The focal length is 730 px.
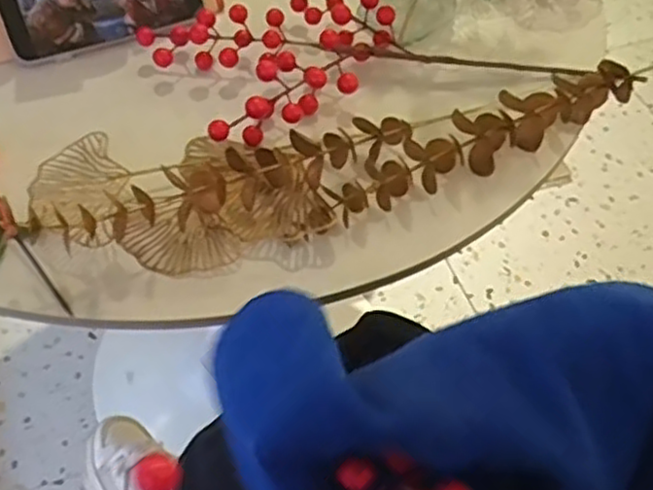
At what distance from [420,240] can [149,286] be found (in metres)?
0.17

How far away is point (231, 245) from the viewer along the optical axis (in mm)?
441

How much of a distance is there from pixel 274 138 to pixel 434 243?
140 mm

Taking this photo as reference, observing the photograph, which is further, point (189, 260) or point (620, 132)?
point (620, 132)

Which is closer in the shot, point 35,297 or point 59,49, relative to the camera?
point 35,297

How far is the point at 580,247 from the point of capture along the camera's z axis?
1.34m

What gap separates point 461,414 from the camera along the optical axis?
0.882 ft

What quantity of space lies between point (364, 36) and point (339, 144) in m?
0.13

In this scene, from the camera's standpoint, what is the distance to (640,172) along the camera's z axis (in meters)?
1.41

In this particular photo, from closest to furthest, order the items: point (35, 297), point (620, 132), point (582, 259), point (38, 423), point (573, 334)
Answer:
1. point (573, 334)
2. point (35, 297)
3. point (38, 423)
4. point (582, 259)
5. point (620, 132)

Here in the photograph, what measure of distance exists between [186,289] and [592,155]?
3.927 feet

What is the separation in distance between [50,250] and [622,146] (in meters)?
1.27

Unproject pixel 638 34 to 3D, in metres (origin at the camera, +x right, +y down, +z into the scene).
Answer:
(0.740, -0.498, 1.742)

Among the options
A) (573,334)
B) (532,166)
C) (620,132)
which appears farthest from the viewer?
(620,132)

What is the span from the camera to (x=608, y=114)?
147.0 cm

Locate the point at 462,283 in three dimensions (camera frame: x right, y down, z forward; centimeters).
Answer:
(24.0, 6.8, 129.4)

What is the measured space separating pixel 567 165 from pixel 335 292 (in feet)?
3.64

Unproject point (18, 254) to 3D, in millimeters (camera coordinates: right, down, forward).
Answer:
(-187, 6, 438)

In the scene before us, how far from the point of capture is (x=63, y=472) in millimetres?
1075

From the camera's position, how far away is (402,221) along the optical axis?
46.4 centimetres

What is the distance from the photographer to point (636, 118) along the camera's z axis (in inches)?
59.42

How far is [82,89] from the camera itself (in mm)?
535

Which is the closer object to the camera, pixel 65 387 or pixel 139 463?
pixel 139 463
